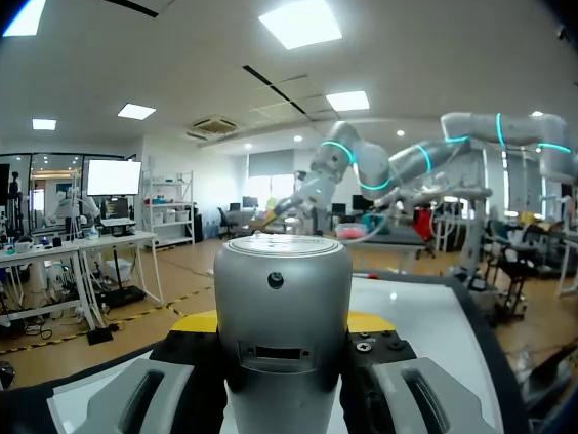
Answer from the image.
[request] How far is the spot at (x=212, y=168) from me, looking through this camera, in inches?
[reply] Around 213.0 in.
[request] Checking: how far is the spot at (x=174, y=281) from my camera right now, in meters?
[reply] 2.491 m, roughly.
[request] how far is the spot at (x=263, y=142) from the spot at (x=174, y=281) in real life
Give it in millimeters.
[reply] Best guess: 3701 mm.
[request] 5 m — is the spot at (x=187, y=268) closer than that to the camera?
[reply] yes
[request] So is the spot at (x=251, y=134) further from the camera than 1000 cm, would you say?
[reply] no
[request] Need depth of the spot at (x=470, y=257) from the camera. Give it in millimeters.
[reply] I'd say 1642 mm.
